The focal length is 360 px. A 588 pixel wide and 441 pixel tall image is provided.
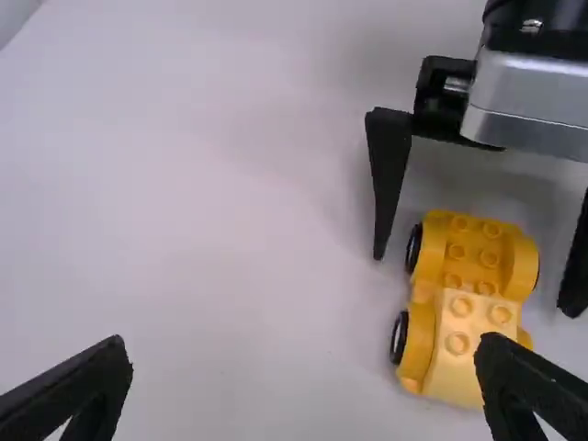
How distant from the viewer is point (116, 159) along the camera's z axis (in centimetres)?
25.3

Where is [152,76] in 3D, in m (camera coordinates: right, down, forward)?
(-0.117, -0.116, 0.280)

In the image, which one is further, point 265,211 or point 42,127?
point 42,127

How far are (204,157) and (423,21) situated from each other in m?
0.20

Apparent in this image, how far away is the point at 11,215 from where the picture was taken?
0.800ft

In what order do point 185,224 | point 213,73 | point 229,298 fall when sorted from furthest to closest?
point 213,73 → point 185,224 → point 229,298

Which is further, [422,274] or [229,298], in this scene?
[229,298]

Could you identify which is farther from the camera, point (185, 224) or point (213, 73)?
point (213, 73)

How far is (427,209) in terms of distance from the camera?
219mm

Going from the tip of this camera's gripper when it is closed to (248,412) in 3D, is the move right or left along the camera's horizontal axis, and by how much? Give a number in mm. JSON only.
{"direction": "left", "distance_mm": 28}

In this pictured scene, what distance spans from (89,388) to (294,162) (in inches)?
7.24

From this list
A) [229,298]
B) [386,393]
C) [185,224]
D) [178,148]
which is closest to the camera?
[386,393]

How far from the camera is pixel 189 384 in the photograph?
0.634 feet

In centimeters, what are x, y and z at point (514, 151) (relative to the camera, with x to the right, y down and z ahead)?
(13.6, -4.7, 22.9)

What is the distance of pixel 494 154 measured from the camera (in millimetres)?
229

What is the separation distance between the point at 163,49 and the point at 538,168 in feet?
0.95

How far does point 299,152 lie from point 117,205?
0.13m

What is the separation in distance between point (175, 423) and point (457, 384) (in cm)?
14.2

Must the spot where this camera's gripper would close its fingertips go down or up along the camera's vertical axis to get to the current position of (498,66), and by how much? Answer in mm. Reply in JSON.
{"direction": "up", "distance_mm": 83}

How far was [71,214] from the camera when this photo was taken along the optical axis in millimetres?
240

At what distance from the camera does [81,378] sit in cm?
7.4

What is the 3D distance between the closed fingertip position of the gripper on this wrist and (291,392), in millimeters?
107

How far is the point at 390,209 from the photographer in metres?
0.19

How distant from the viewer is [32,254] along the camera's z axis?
0.23 m

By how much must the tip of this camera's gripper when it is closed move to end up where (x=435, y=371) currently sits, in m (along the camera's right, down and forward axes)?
(0.058, 0.030, 0.060)

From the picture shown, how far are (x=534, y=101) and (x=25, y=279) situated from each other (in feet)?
0.93

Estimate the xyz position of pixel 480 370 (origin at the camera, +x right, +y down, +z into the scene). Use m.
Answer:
(0.047, 0.038, 0.093)
